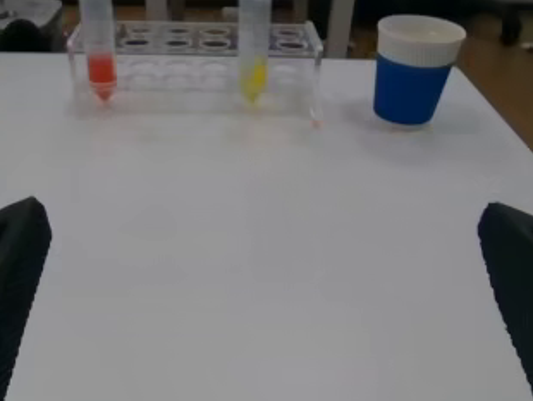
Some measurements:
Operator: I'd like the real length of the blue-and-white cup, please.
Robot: 10.3 centimeters
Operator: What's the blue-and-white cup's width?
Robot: 6.3 centimeters
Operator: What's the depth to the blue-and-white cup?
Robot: 52.6 centimeters
